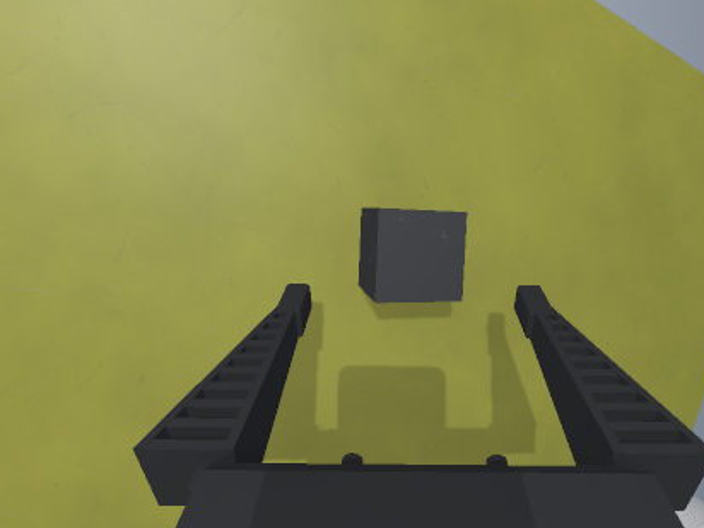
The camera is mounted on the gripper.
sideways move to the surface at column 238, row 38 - Left: 3.4 inches
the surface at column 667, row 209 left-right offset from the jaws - Right: 7.1 inches
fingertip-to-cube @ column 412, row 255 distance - 0.7 inches
